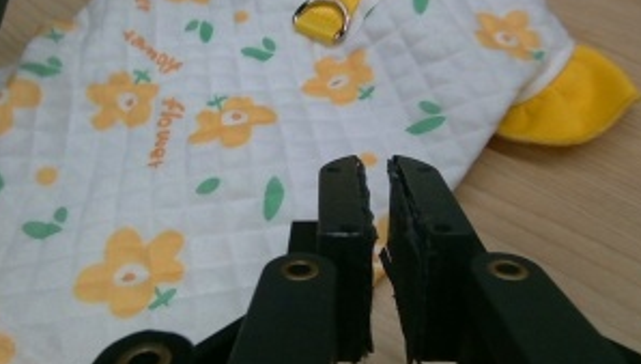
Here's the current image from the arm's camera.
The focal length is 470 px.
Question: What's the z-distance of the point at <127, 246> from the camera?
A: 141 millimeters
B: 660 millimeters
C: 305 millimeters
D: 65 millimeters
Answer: A: 141 millimeters

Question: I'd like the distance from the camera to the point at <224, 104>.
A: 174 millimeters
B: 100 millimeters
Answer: A: 174 millimeters

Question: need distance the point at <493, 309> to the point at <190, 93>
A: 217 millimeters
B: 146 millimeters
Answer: B: 146 millimeters

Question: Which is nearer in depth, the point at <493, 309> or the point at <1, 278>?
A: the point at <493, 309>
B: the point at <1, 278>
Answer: A: the point at <493, 309>

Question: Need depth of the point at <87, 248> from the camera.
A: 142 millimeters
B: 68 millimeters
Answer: A: 142 millimeters

